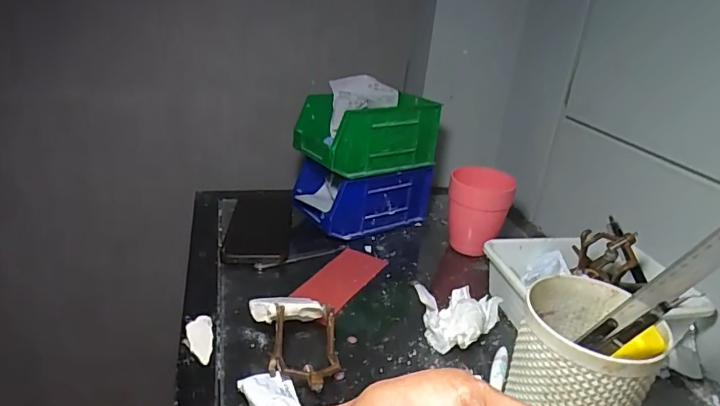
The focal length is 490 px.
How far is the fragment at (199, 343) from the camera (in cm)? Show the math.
Edge pixels: (201, 315), (203, 365)
Actual size ~ 4.6 cm
Size in pixels = sqrt((203 - 201)**2 + (365 - 315)**2) = 50 px
Depth = focal length * actual size / size in pixels = 490 * 4.6 / 50 = 45.1 cm
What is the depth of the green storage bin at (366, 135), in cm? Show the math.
Edge pixels: (293, 136), (438, 134)
Actual size ~ 19.4 cm
Size in pixels = sqrt((438 - 293)**2 + (136 - 134)**2) = 145 px
Depth = focal length * actual size / size in pixels = 490 * 19.4 / 145 = 65.6 cm
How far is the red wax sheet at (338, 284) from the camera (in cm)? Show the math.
Edge pixels: (290, 295), (387, 261)
Actual size ~ 11.6 cm
Size in pixels = sqrt((387 - 290)**2 + (295 - 261)**2) = 103 px
Depth = focal length * actual size / size in pixels = 490 * 11.6 / 103 = 55.2 cm
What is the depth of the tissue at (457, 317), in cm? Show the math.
Edge pixels: (419, 299), (502, 299)
Actual size ~ 8.2 cm
Size in pixels = 502 - 419 = 83 px
Depth = focal length * actual size / size in pixels = 490 * 8.2 / 83 = 48.4 cm
